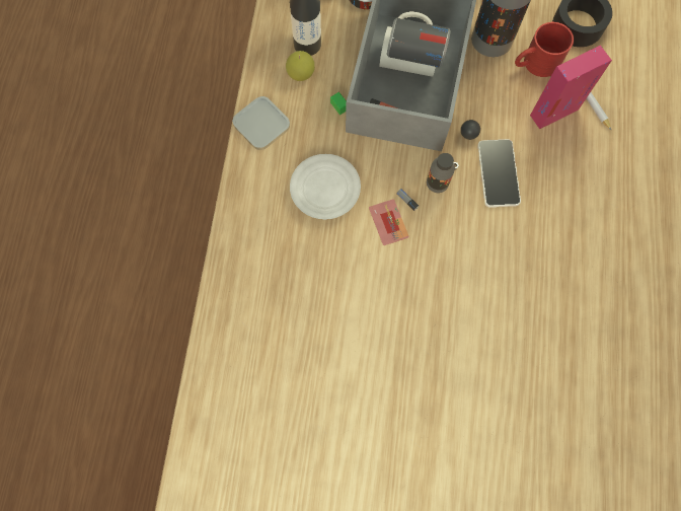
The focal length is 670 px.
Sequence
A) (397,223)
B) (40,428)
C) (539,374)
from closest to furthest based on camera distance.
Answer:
(539,374)
(397,223)
(40,428)

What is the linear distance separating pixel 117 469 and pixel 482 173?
1433mm

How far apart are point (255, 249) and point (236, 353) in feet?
0.673

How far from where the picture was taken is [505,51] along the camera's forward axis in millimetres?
1433

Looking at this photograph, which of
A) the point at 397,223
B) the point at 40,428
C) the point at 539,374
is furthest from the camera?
the point at 40,428

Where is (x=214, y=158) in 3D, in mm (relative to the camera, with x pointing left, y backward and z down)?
(443, -2343, -340)

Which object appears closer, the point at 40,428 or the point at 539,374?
the point at 539,374

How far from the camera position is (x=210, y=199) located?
2.297 meters

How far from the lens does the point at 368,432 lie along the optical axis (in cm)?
120.8

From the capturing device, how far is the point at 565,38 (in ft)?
4.555

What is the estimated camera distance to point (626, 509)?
1.174 m

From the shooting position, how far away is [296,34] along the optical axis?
4.542 feet

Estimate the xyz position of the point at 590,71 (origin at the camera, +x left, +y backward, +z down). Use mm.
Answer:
(-448, -1232, -330)

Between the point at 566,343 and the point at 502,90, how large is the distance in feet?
1.754

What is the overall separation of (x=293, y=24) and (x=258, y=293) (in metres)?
0.549

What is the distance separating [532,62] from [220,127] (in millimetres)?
1278

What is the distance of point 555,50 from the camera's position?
1.439 metres

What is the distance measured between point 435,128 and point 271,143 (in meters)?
0.333

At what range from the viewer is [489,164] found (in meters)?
1.358

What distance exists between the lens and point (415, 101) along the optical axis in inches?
55.37

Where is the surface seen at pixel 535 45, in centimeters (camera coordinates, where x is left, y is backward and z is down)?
(-38.9, -136.5, -42.0)

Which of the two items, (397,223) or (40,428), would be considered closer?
(397,223)
